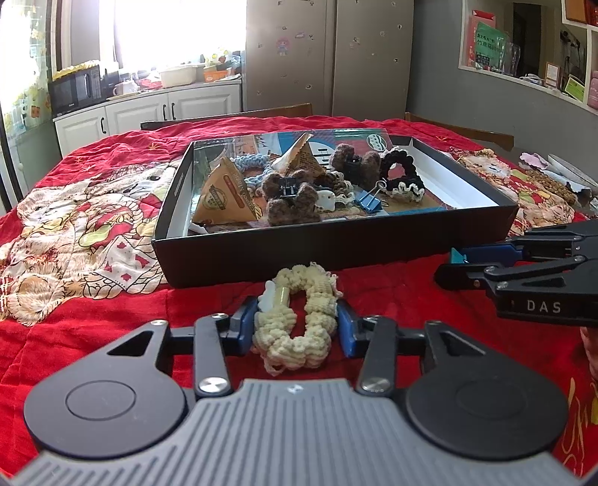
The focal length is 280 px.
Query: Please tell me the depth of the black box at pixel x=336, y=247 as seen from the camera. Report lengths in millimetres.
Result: Estimated at 181 millimetres.
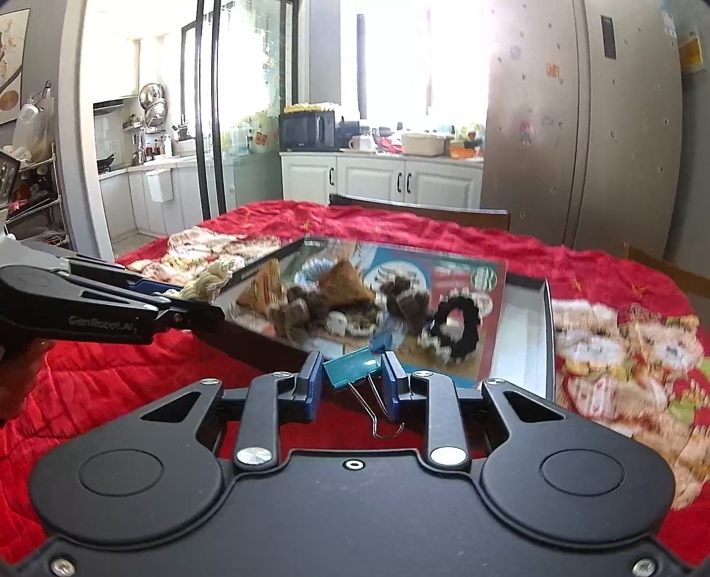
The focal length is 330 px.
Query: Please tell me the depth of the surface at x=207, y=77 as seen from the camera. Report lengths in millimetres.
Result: Estimated at 1516 millimetres.
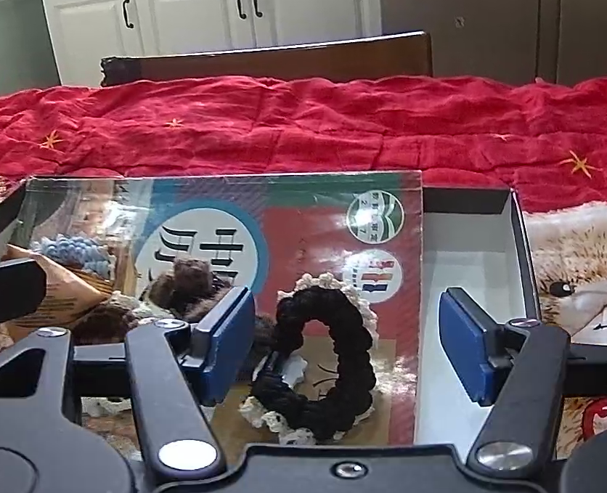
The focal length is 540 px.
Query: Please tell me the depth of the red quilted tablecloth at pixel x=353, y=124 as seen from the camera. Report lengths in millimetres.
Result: Estimated at 435 millimetres.
